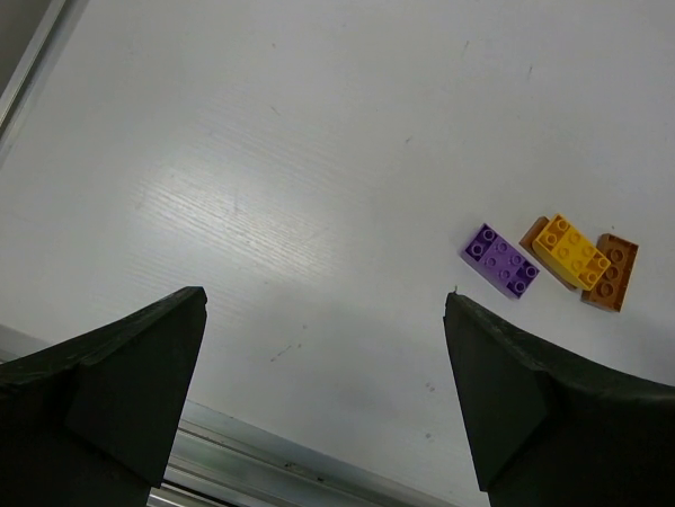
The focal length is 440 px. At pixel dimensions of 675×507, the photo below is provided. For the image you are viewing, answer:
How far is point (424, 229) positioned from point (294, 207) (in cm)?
11.2

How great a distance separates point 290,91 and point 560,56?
0.253m

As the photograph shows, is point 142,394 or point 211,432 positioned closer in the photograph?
point 142,394

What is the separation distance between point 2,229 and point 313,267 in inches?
9.63

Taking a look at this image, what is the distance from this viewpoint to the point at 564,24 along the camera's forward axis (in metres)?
0.407

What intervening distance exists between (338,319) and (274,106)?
0.186 meters

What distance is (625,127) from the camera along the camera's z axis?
0.407 metres

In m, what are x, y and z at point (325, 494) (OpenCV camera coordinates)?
(-0.010, 0.196, 0.359)

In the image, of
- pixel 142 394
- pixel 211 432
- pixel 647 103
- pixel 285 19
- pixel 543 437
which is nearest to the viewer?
pixel 543 437

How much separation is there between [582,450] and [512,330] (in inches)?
1.70

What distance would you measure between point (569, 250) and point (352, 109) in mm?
216

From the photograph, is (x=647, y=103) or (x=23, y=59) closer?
(x=23, y=59)

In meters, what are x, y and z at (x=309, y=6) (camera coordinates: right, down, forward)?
(-0.024, -0.215, 0.380)

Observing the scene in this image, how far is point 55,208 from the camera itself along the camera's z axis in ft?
1.140

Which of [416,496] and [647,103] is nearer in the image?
[416,496]

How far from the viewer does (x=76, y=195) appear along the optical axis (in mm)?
350

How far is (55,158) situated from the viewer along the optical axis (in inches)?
13.76

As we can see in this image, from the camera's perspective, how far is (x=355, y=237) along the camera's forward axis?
37.2cm

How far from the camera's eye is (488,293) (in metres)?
0.382

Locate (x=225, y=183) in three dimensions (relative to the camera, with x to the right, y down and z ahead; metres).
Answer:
(-0.091, -0.058, 0.363)

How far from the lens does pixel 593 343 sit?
1.280ft

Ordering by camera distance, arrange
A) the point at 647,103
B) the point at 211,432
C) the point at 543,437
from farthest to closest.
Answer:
the point at 647,103
the point at 211,432
the point at 543,437

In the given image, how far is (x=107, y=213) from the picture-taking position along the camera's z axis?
0.351 m
